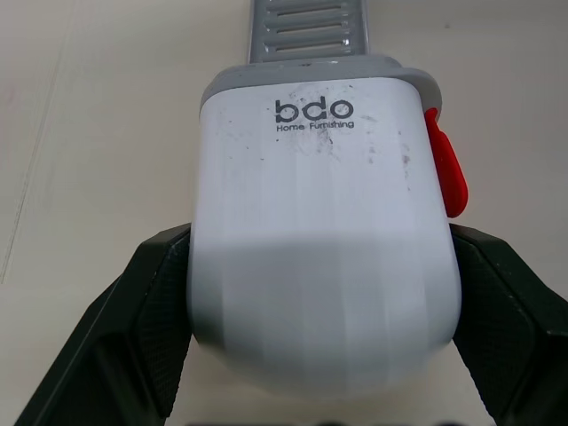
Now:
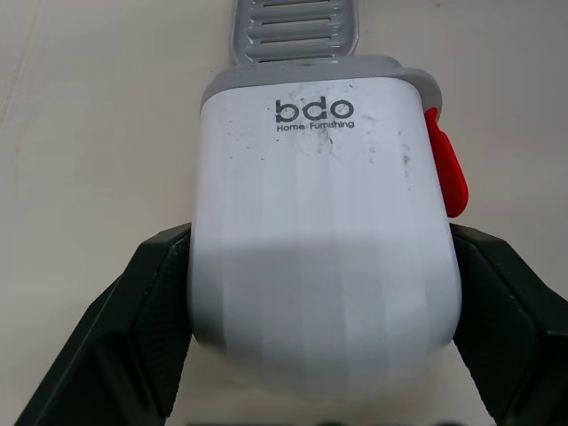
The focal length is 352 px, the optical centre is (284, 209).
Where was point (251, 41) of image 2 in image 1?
[267, 48]
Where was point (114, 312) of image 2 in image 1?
on the gripper
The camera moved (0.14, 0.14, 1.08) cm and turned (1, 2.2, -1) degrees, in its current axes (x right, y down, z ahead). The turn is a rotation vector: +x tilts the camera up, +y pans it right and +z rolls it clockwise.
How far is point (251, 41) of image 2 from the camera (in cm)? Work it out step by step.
Same point in image 1: (267, 48)
Lens distortion: small
Without the rotation = (267, 48) rotated by (-1, -2.2, 1) degrees = (256, 55)
Disparity in y = 55 - 41 = 14 px
Pixels from centre = 55 - 209 = -154 px
Depth = (focal length × move down - pixels from centre × move ahead) / disparity = (352 × 0.14 - (-154) × 1.08) / 14 = (49.28 - (-166.32)) / 14 = 215.6 / 14 = 15.4 cm
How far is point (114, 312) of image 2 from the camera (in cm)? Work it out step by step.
Same point in image 1: it moves with the camera, so can't triangulate
Estimated depth ≈ 6.1 cm
